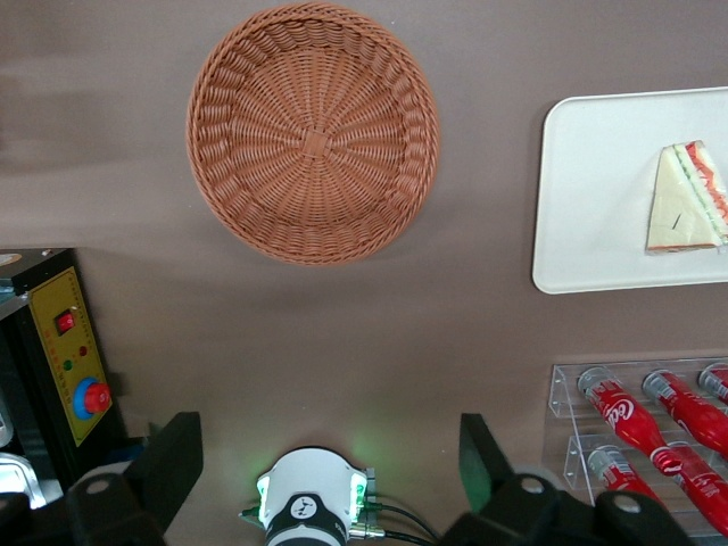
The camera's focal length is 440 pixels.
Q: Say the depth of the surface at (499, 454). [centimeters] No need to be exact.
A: ~12 cm
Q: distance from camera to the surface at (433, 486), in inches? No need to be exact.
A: ~31 in
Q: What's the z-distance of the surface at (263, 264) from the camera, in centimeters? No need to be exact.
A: ~62 cm
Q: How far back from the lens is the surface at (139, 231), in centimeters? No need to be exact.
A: ~60 cm
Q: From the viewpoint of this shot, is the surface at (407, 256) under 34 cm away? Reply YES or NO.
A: NO
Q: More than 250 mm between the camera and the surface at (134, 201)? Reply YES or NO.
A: YES
